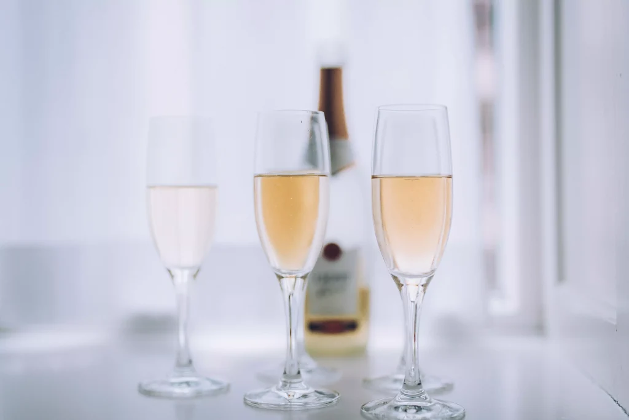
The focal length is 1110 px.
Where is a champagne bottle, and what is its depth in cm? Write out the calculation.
Location: (341, 244)
Edges: (339, 66), (339, 355)
Size in pixels = 355 - 66 = 289 px
Physical size ≈ 28.0 cm
Depth = focal length * physical size / size in pixels = 1110 * 28.0 / 289 = 107.5 cm
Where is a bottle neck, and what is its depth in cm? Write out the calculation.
Location: (335, 117)
Edges: (328, 67), (341, 169)
Size in pixels = sqrt((341 - 328)^2 + (169 - 67)^2) = 103 px
Physical size ≈ 10.5 cm
Depth = focal length * physical size / size in pixels = 1110 * 10.5 / 103 = 113.2 cm
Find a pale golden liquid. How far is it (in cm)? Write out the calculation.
Location: (411, 221)
Edges: (411, 177), (413, 275)
Size in pixels = sqrt((413 - 411)^2 + (275 - 177)^2) = 98 px
Physical size ≈ 7.0 cm
Depth = focal length * physical size / size in pixels = 1110 * 7.0 / 98 = 79.3 cm
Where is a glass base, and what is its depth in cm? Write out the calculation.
Location: (291, 398)
Edges: (244, 398), (338, 397)
Size in pixels = sqrt((338 - 244)^2 + (398 - 397)^2) = 94 px
Physical size ≈ 7.0 cm
Depth = focal length * physical size / size in pixels = 1110 * 7.0 / 94 = 82.7 cm
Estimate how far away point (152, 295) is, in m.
1.216
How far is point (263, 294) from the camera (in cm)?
121.0
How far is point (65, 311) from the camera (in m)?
1.230
